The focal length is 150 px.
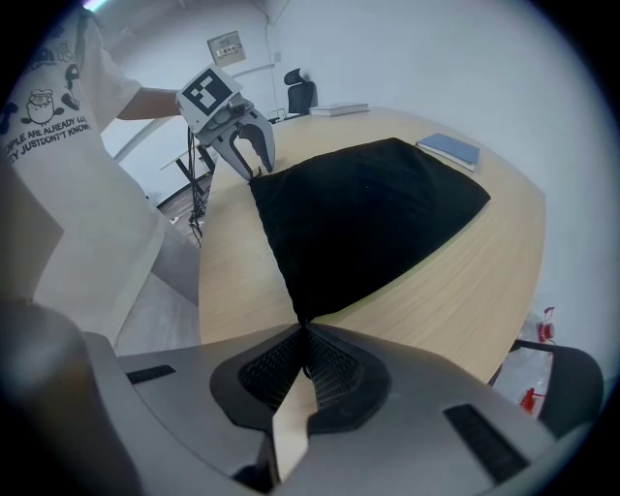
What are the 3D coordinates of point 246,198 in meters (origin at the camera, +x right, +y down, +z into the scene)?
(-0.106, -0.091, 0.238)

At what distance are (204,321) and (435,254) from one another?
0.819 feet

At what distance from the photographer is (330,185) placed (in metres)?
0.202

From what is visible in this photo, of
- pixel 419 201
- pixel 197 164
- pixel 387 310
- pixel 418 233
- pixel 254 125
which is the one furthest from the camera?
pixel 197 164

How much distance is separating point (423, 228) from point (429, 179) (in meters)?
0.118

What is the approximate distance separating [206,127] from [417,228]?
0.327 m

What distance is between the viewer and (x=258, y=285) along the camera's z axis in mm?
141

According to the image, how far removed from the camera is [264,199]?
0.690 feet

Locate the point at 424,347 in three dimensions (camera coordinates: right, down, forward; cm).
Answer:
(9.2, 7.6, 8.3)

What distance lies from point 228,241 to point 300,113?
1922 millimetres

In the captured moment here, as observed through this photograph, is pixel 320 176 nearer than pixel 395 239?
No

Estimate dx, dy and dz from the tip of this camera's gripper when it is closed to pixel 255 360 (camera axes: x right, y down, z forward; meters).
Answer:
(-0.017, -0.001, -0.050)

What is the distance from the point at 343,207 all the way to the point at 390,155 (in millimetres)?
187

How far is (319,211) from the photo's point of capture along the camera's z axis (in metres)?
0.175

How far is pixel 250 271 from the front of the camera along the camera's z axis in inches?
5.97

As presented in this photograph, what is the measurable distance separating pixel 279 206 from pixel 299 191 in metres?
0.039

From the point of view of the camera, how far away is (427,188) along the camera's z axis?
171mm

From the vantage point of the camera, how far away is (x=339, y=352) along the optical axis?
6.8 centimetres

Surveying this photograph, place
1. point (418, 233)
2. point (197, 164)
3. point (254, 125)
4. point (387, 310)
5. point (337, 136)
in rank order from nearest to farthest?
1. point (387, 310)
2. point (418, 233)
3. point (254, 125)
4. point (337, 136)
5. point (197, 164)

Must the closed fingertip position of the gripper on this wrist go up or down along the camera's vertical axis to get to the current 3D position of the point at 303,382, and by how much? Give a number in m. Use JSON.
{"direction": "down", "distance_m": 0.061}

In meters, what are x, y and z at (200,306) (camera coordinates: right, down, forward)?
(-0.120, 0.064, 0.137)

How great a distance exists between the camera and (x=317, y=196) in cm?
19.2

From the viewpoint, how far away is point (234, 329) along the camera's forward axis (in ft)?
0.390

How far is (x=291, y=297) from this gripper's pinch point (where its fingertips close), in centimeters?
2.5

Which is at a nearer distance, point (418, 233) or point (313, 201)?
point (418, 233)

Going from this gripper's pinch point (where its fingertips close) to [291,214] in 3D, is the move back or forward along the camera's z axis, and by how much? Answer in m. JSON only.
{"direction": "forward", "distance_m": 0.073}

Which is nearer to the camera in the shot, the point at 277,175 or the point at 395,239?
the point at 395,239
